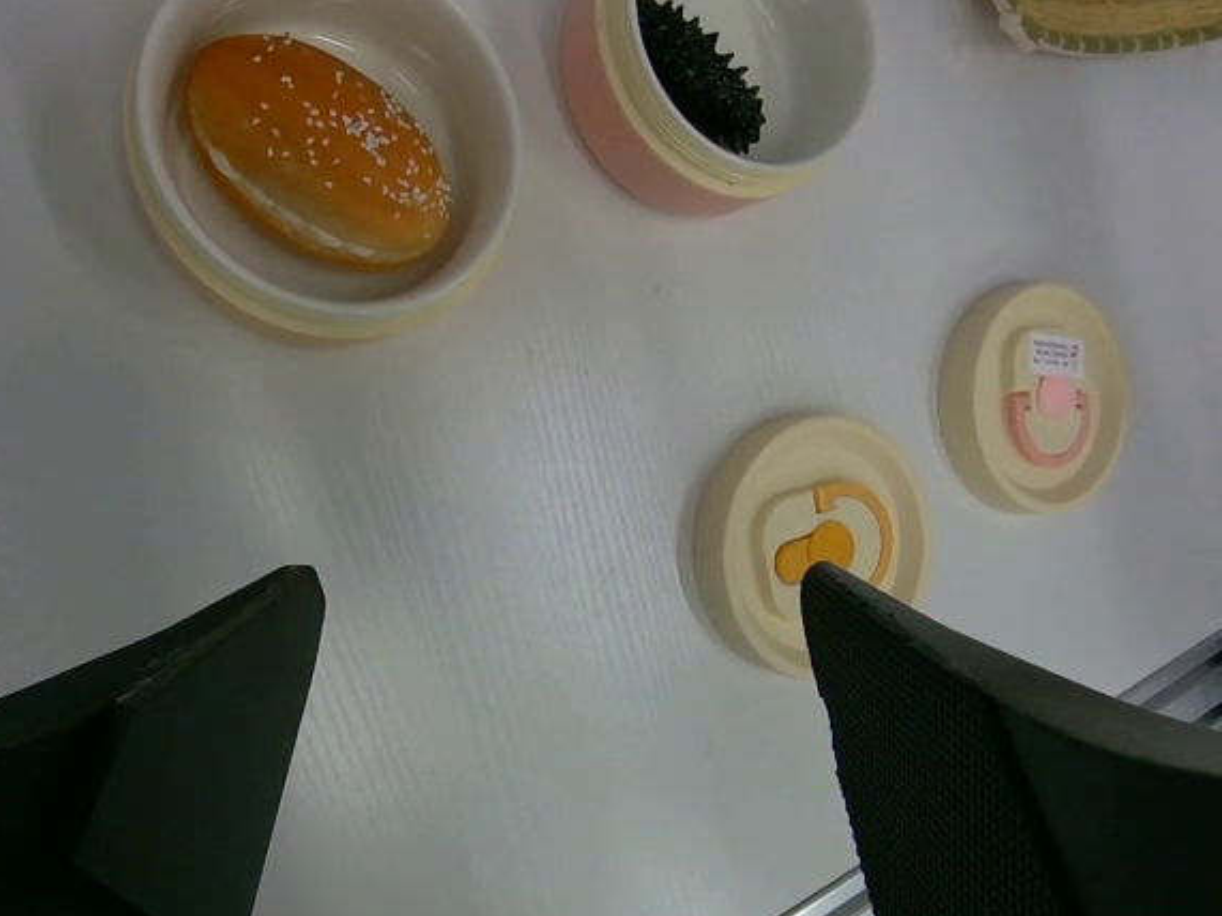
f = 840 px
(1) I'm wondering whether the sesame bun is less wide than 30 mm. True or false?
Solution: False
